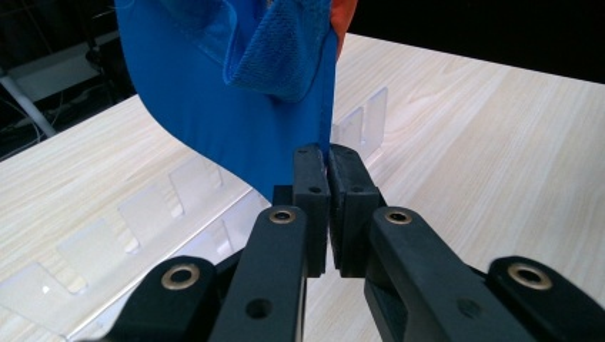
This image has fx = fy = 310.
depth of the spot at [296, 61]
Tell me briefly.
The range from the camera to the spot at [296, 61] is 114 mm.

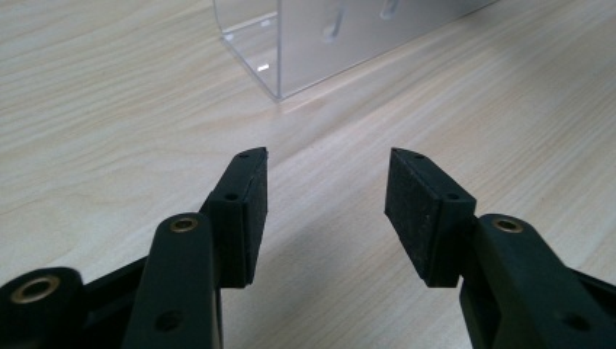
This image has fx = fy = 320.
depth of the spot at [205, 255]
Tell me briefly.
The range from the camera to the spot at [205, 255] is 60 mm.

